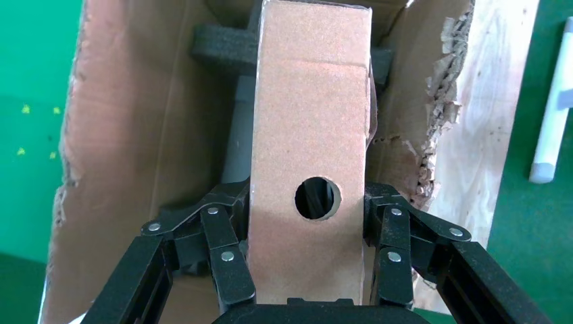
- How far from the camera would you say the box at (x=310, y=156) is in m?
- ~0.129 meters.
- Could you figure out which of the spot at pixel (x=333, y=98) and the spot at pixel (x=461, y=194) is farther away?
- The spot at pixel (x=461, y=194).
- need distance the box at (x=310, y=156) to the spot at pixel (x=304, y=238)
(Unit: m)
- ~0.036 meters.
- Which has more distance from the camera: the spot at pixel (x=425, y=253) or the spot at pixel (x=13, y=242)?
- The spot at pixel (x=13, y=242).
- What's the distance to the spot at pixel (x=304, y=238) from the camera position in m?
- ~0.128 meters.
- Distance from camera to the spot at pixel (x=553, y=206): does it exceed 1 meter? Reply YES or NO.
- NO.
